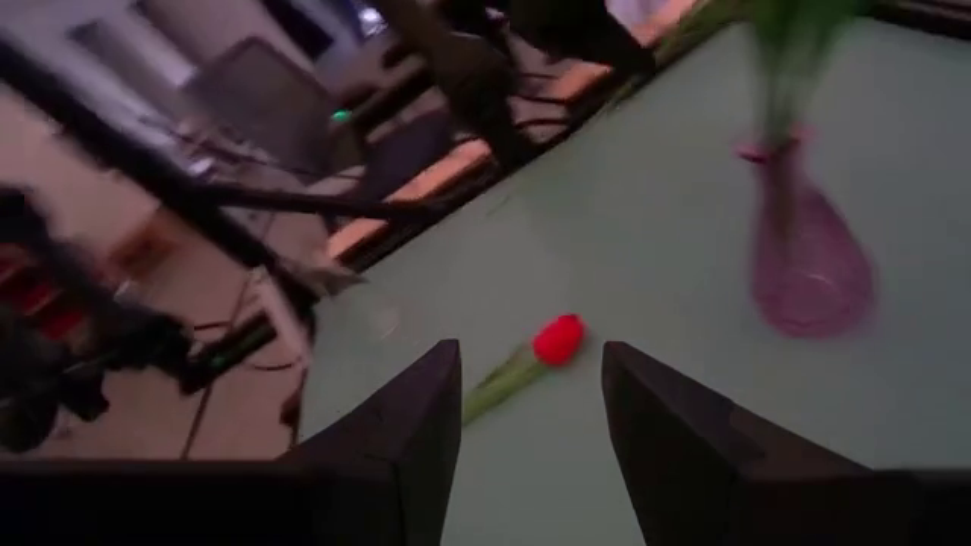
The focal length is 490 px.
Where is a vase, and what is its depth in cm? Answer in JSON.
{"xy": [813, 296], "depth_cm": 29.4}
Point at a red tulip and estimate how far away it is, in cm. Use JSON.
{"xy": [557, 342], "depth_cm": 39.5}
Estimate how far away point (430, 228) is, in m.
0.67
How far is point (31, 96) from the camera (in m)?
0.49
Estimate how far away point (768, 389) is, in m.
0.31
